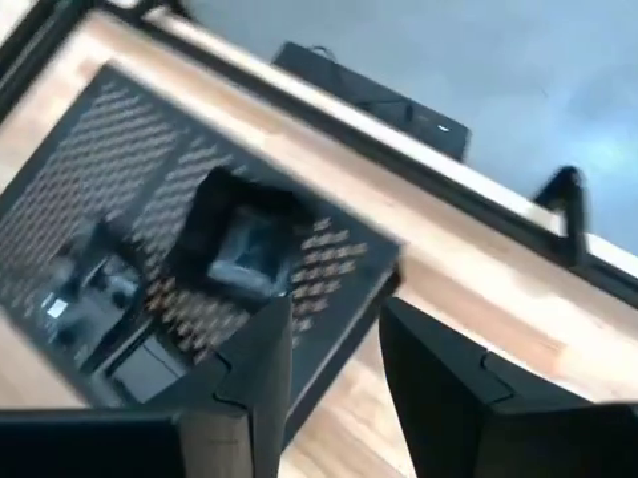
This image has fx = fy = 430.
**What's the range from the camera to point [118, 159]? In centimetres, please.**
Maybe 35.3 centimeters.

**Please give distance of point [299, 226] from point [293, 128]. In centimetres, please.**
Close to 22.8 centimeters.

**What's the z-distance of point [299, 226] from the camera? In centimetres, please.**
It's 30.7 centimeters away.

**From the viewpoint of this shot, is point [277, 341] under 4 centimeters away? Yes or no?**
No

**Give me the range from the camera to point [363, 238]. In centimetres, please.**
Depth: 29.9 centimeters.

